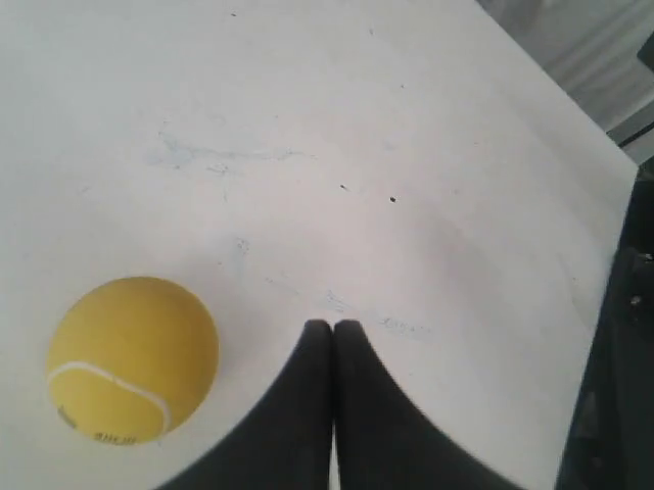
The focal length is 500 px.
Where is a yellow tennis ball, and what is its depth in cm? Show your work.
Pixel: (132, 359)
Opposite edges: (59, 323), (205, 396)
Apparent span = √((205 − 59)² + (396 − 323)²) = 163 px
Real span ≈ 5.4 cm
Distance from the camera = focal length × real span ÷ apparent span = 500 × 5.4 ÷ 163 = 16.6 cm
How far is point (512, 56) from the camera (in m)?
0.626
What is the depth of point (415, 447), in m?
0.069
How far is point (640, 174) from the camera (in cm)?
59.3
